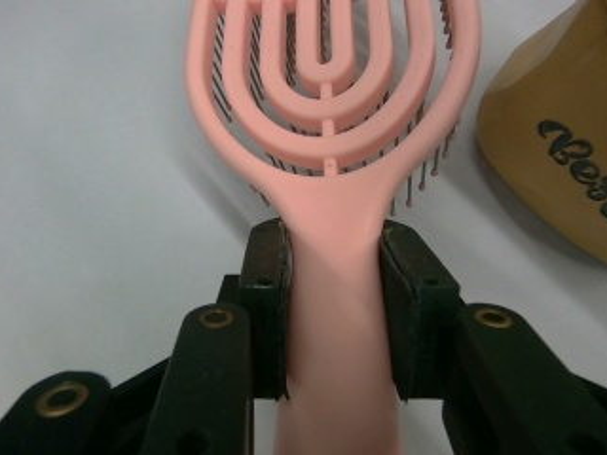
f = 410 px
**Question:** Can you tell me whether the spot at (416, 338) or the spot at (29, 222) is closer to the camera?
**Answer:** The spot at (416, 338)

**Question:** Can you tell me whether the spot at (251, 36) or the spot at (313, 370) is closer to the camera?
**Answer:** The spot at (313, 370)

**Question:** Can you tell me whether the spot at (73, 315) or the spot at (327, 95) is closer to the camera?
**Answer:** The spot at (327, 95)

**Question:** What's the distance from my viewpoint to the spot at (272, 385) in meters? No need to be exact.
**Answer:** 0.07 m

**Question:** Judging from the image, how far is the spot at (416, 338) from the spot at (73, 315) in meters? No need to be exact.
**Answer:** 0.10 m

